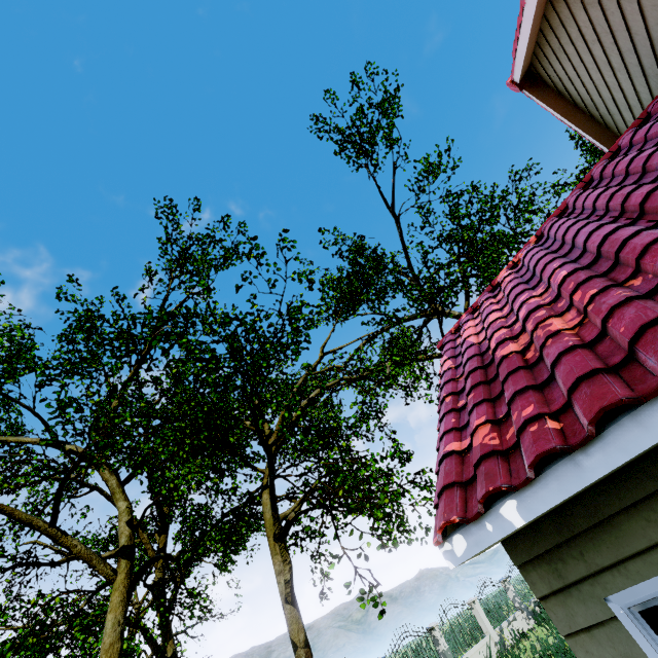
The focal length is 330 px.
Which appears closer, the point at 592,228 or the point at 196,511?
the point at 592,228

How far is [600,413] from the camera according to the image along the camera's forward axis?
2.24m

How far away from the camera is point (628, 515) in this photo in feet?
8.11

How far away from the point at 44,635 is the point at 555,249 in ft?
57.5

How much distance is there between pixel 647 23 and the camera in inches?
159

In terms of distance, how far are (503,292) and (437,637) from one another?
51.8 ft

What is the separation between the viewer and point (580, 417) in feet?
8.05

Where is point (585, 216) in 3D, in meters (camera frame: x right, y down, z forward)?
(3.64, -1.60, 4.67)

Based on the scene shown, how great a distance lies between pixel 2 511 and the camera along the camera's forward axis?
30.1 ft

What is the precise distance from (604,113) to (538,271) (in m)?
4.58

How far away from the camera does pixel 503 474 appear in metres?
2.78

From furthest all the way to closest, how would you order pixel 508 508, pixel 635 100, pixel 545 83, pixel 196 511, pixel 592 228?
1. pixel 196 511
2. pixel 545 83
3. pixel 635 100
4. pixel 592 228
5. pixel 508 508

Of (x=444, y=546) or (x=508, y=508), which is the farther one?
(x=444, y=546)

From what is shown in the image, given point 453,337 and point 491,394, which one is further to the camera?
point 453,337

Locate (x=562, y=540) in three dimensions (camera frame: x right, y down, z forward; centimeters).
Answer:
(196, 177, 275)

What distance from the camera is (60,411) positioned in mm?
8852

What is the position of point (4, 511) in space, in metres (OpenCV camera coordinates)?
(-9.07, 5.10, 9.20)

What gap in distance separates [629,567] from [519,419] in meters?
1.19

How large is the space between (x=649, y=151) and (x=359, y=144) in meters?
24.4

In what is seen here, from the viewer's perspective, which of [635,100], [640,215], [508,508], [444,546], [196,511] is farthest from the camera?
[196,511]

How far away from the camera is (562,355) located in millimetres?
3018

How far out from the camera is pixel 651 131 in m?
4.36

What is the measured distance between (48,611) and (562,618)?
1521cm
